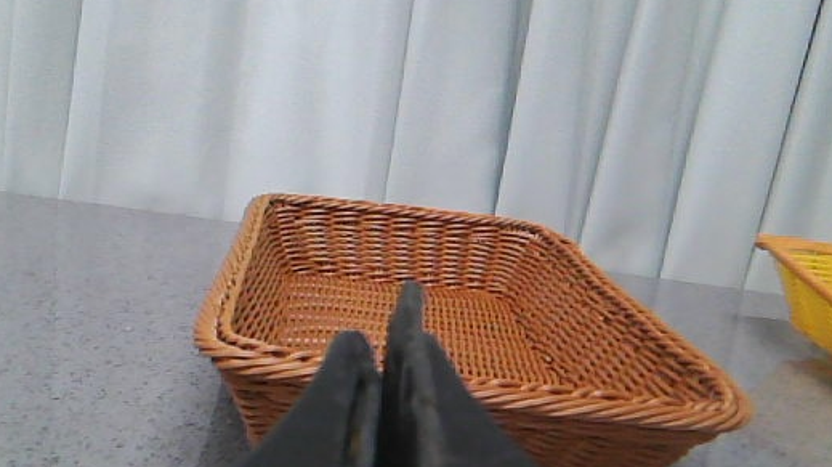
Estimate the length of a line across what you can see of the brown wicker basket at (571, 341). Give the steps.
Actual span ≈ 24.0 cm
Edges: (207, 299), (740, 394)
Span in pixels = √((740 - 207)² + (394 - 299)²) = 541 px
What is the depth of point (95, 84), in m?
0.76
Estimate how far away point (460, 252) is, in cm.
62.9
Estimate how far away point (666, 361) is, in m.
0.40
